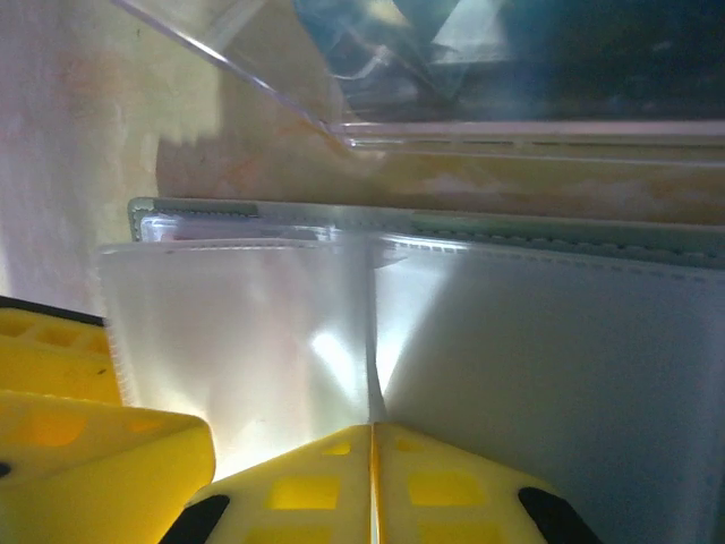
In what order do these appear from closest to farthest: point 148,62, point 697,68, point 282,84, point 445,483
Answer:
point 697,68
point 445,483
point 282,84
point 148,62

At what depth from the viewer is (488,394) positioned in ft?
0.246

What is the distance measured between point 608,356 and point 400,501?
36mm

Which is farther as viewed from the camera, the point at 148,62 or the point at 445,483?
the point at 148,62

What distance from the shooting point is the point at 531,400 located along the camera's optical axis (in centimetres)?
7.1

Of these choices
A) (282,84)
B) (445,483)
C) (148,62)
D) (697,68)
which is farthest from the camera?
(148,62)

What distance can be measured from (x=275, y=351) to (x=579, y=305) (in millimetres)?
65

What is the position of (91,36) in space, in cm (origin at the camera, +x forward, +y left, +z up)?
(14.2, 8.9, 7.7)

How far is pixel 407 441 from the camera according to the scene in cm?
8.1

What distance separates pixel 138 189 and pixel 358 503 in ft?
0.414

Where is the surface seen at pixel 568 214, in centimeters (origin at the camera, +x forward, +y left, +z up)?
(6.4, -3.0, 0.9)

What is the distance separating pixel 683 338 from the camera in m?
0.056

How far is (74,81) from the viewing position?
0.515 ft

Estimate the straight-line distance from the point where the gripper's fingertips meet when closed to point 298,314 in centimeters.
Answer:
3.2

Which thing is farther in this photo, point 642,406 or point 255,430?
point 255,430

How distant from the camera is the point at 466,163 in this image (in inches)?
2.85

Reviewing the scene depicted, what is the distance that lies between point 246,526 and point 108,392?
0.067m

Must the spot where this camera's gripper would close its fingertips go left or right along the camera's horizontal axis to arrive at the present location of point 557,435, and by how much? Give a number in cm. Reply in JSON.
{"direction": "right", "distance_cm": 2.9}

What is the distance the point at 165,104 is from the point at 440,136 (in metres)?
0.088

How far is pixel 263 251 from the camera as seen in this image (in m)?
0.094

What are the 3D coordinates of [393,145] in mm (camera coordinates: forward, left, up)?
(80, -5, 23)

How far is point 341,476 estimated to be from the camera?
6.9 cm

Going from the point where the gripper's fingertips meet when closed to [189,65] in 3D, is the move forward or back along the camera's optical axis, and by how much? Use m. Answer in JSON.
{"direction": "forward", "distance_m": 0.020}

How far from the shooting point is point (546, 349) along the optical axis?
0.221ft

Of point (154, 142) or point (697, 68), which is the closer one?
point (697, 68)

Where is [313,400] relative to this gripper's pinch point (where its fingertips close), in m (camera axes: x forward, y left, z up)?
(0.006, 0.013, 0.008)

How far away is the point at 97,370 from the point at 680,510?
0.380 ft
